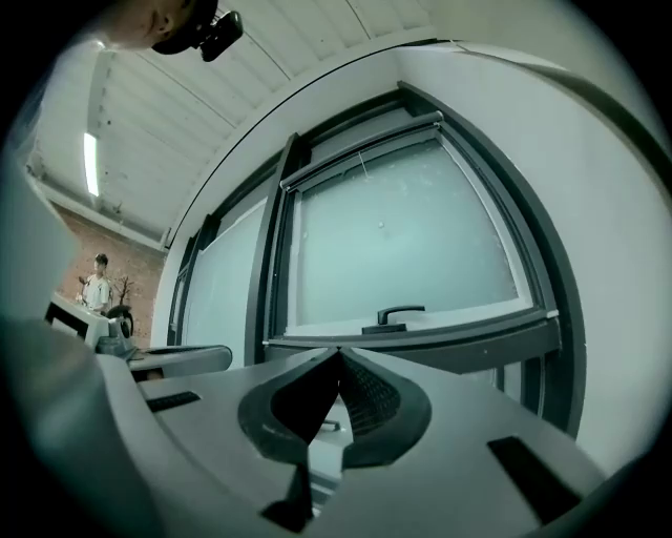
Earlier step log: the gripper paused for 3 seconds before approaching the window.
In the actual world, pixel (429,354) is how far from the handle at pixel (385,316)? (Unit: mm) about 139 mm
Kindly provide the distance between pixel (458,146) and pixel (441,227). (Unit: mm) about 323 mm
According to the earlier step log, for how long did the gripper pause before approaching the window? 3 seconds
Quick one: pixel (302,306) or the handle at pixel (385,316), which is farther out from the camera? pixel (302,306)
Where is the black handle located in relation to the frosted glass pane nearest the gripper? The black handle is at the bottom of the frosted glass pane, on the window frame.
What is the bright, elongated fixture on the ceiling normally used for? Lighting the room
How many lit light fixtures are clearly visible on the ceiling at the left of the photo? One
